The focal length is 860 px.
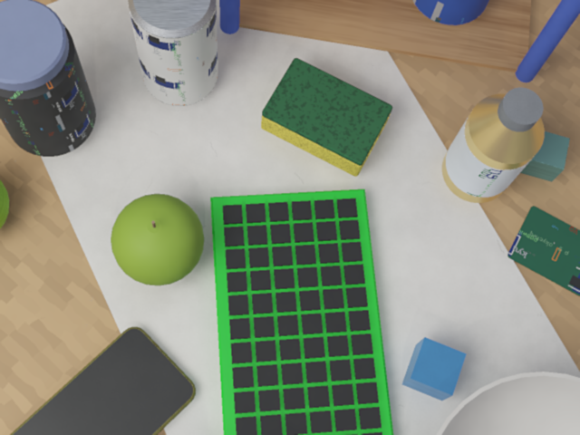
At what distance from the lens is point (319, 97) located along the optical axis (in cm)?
72.4

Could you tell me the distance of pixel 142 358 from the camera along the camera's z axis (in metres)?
0.67

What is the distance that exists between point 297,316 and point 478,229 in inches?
6.91

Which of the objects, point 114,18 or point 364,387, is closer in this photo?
point 364,387

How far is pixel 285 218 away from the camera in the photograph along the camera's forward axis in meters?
0.70

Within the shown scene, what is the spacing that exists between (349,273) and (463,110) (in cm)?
19.3

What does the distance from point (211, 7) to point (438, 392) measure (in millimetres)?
340

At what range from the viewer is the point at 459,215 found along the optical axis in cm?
73.2

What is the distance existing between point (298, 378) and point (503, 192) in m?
0.24

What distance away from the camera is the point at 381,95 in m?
0.76

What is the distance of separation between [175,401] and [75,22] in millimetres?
350

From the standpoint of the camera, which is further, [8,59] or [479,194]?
[479,194]

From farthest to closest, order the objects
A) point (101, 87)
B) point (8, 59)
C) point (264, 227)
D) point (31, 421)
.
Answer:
point (101, 87)
point (264, 227)
point (31, 421)
point (8, 59)

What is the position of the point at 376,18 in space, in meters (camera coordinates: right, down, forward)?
(0.079, -0.182, 0.782)

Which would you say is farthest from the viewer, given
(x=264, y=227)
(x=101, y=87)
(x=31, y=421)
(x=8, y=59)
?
(x=101, y=87)

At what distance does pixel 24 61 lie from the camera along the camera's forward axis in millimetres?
604

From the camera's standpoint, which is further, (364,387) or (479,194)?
(479,194)

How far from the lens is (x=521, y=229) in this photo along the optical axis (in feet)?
2.40

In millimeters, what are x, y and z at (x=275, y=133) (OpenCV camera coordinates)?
(-12, -72, 737)

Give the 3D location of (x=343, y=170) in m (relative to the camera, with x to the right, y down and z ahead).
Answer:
(0.046, -0.040, 0.735)

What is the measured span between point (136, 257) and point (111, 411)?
120 millimetres

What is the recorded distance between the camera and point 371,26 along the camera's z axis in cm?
77.9

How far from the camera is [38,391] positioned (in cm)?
66.3
